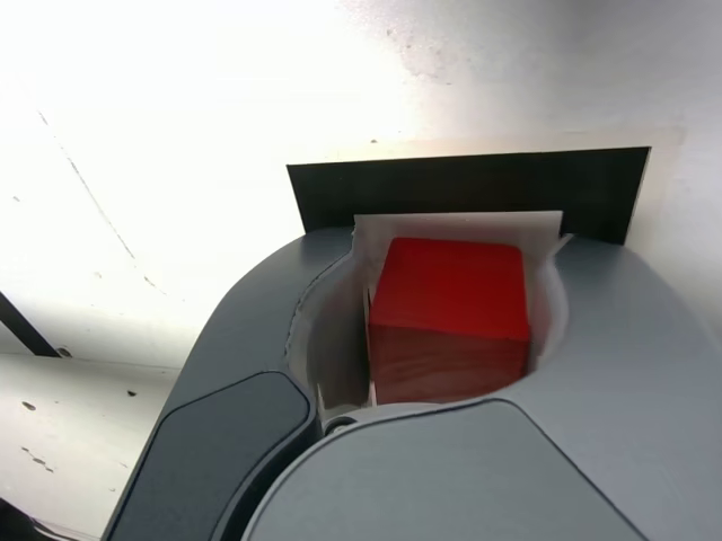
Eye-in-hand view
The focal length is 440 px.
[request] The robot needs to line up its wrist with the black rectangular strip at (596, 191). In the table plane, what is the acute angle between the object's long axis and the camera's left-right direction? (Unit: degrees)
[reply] about 8 deg
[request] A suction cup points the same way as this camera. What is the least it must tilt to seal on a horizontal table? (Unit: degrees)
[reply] about 43 deg
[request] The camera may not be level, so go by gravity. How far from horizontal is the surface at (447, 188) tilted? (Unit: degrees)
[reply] about 0 deg
